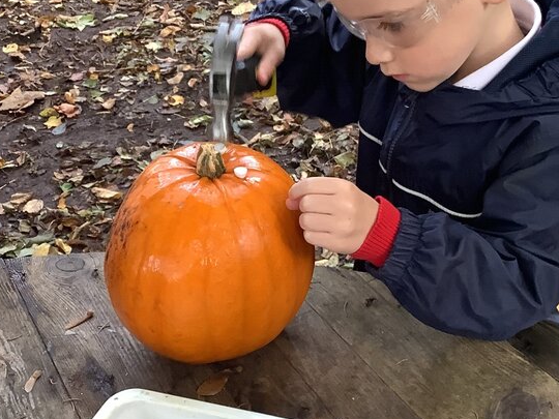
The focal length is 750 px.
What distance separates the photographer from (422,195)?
1741mm

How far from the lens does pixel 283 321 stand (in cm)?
142

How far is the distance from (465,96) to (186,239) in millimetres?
668

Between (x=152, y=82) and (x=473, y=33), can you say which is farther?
(x=152, y=82)

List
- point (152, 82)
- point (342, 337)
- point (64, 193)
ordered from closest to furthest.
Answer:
point (342, 337)
point (64, 193)
point (152, 82)

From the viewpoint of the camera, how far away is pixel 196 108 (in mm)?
4336

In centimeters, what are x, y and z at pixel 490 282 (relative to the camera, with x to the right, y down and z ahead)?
(38, 13, 135)

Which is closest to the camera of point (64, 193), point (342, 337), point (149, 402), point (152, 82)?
point (149, 402)

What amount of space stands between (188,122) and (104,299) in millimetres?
2677

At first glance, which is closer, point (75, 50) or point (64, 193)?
point (64, 193)

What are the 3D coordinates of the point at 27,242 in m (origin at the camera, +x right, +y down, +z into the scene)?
(-1.10, 0.14, 3.31)

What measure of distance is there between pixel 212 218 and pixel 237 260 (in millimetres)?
85

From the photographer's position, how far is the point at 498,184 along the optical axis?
4.79 ft

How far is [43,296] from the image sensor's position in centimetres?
160

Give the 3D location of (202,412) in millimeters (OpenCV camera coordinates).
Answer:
(-125, 330, 1227)

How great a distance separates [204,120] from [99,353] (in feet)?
9.36

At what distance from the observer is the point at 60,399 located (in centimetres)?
136

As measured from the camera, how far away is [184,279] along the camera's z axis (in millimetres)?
1311

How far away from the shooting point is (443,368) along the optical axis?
141 cm

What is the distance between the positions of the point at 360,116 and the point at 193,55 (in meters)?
3.17

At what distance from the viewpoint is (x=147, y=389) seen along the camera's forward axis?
1.38 meters

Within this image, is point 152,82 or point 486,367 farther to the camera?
point 152,82

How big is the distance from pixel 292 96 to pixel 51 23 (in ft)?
12.6
